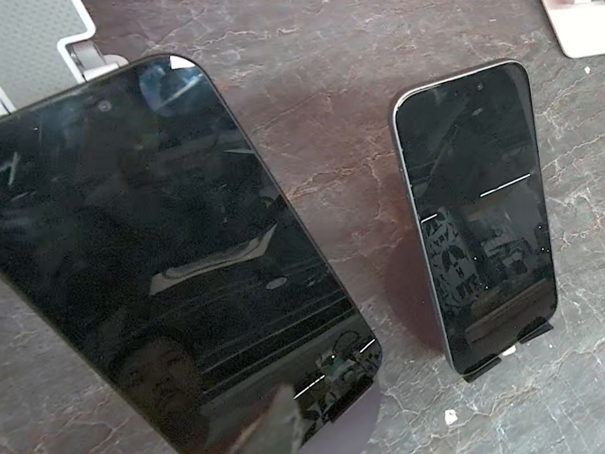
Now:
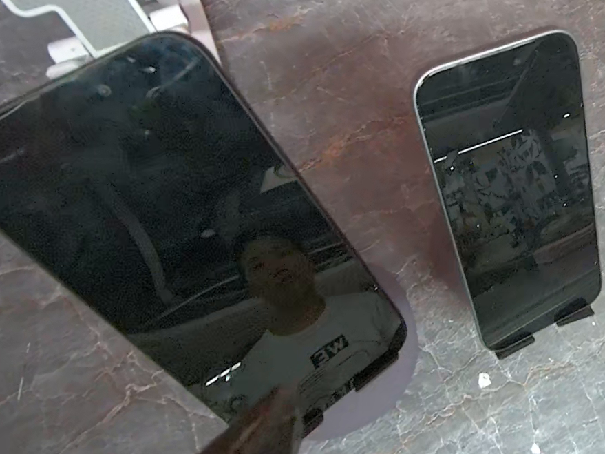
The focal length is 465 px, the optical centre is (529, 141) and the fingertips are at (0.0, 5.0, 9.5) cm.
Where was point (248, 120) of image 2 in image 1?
[242, 140]
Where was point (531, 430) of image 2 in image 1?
out of view
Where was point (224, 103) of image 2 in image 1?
[220, 121]
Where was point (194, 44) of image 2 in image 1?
[194, 64]
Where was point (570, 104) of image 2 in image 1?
[525, 125]
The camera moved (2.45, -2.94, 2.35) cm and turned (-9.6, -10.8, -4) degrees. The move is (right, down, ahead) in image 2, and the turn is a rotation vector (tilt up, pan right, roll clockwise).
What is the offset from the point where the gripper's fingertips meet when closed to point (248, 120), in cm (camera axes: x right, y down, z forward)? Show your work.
Match in image 1: (242, 140)
Lens distortion: small
Corrected for the turn = (242, 140) rotated by (9.6, 10.8, 4) degrees = (351, 49)
Shift in x = 351 − 248 = 103 px
Pixels from centre = 351 − 529 = -178 px
Depth = (focal length × move right − pixels from centre × move ahead) / shift = (465 × 2.45 − (-178) × 2.35) / 103 = (1139.25 − (-418.3)) / 103 = 1557.55 / 103 = 15.1 cm
Right of the camera = (x − centre x) × depth / focal length = (248 − 529) × 15.1 / 465 = -9.1 cm
Down from the camera = (y − centre y) × depth / focal length = (120 − 141) × 15.1 / 465 = -0.7 cm
Offset = (right, down, depth) − fingertips = (-9.1, -0.7, 15.1) − (0.0, 5.0, 9.5) = (-9.1, -5.7, 5.6) cm
Would closing now pinch that exact spot? no
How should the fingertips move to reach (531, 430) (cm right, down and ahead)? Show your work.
Match in image 1: out of view, so can't triangulate
Depth by eye ≈ 25.7 cm
Right of the camera ≈ 0.1 cm
Down from the camera ≈ 15.0 cm
Offset = (right, down, depth) − fingertips = (0.1, 15.0, 25.7) − (0.0, 5.0, 9.5) = (0.1, 10.0, 16.2) cm
Would closing now pinch that exact spot? no
